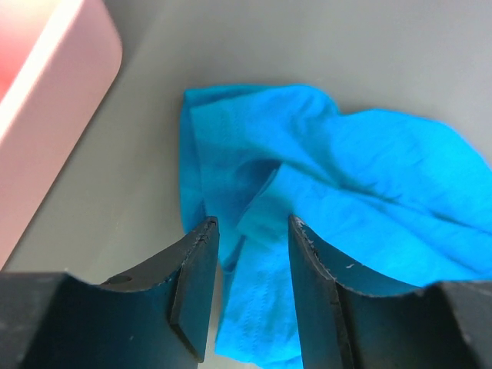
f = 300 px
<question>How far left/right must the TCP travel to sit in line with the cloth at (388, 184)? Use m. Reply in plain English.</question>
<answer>Best guess: 0.085 meters right.</answer>
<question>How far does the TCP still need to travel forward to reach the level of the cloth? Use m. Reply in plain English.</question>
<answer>Something like 0.039 meters.</answer>
